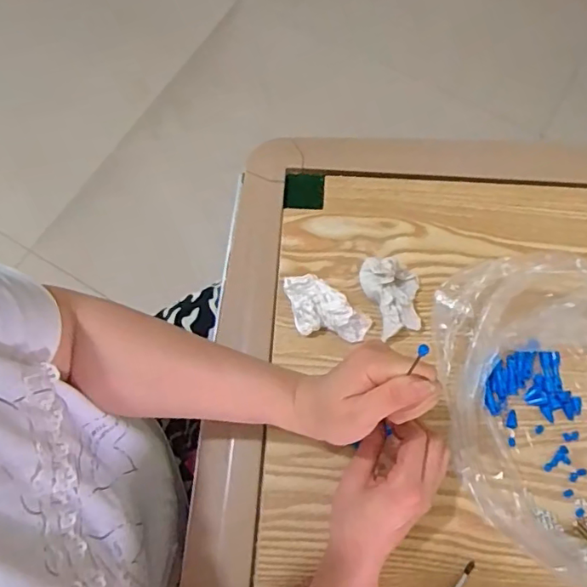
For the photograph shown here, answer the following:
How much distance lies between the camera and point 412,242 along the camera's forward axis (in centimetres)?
56.0

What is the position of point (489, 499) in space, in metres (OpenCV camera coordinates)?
(0.168, 0.176, 0.467)

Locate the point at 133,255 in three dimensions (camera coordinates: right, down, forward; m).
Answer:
(-0.379, -0.090, 1.298)

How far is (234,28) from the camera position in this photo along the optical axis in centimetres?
189.4

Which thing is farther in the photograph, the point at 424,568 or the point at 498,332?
the point at 498,332

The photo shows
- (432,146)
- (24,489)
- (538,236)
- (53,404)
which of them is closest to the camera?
(24,489)

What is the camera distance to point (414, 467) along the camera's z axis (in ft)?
1.33

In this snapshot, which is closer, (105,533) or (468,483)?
(105,533)

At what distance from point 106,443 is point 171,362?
10.1cm

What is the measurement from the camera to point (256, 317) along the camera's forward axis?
0.57 m

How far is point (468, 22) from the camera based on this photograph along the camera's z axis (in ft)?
6.46

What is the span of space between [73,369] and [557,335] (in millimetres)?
423

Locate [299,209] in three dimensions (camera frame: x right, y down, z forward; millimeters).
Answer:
(7, -89, 576)

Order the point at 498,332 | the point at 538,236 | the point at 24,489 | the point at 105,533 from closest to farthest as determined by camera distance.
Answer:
1. the point at 24,489
2. the point at 105,533
3. the point at 498,332
4. the point at 538,236

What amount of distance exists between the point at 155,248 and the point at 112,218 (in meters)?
0.18

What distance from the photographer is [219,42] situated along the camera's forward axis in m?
1.90

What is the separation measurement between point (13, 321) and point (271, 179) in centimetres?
32.5

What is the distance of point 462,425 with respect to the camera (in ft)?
1.59

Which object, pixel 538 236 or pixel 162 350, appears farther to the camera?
pixel 538 236

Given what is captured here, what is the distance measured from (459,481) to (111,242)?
1.07 m

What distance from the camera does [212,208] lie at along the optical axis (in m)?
1.29

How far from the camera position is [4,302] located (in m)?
0.35

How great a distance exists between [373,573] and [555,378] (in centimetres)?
24.7
